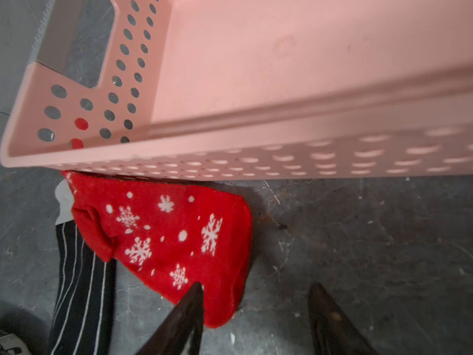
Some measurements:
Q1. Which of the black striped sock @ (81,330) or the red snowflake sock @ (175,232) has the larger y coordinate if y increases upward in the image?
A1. The red snowflake sock

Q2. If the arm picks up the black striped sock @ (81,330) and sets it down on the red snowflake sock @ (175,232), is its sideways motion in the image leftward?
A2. No

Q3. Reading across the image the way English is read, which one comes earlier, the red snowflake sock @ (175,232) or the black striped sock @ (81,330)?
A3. The black striped sock

